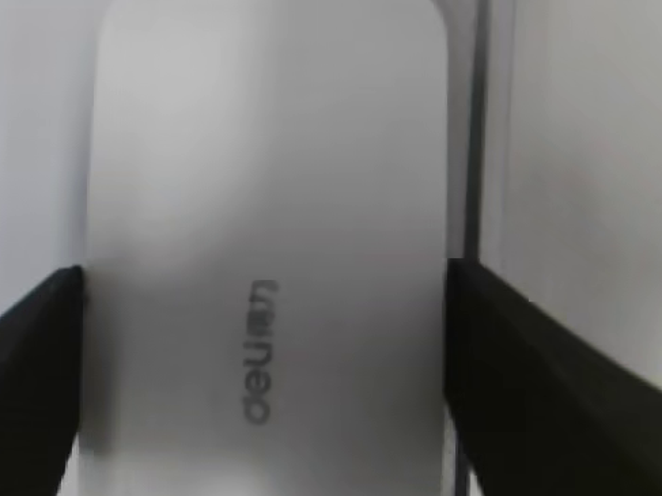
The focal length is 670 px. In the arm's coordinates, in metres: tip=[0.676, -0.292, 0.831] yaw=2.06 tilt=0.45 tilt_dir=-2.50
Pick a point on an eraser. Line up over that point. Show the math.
Eraser: at (269, 180)
Where the gripper would land: (264, 308)
Gap right in the picture: about 0.001 m
Gap up in the picture: about 0.023 m
Picture right, in the arm's axes = (cos(yaw), sin(yaw)) = (cos(2.06), sin(2.06)) = (-0.470, 0.883)
Picture up, in the arm's axes = (-sin(yaw), cos(yaw)) = (-0.883, -0.470)
Move = gap right * picture right + gap up * picture up = 0.001 * (-0.470, 0.883) + 0.023 * (-0.883, -0.470) = (-0.021, -0.010) m
New position = tip + move = (0.676, -0.292) + (-0.021, -0.010) = (0.655, -0.302) m
Distance to move = sqrt((-0.021)^2 + (-0.010)^2) = 0.023 m
Lined up before the move (within 0.02 m)? 0.023 >= 0.02, so no
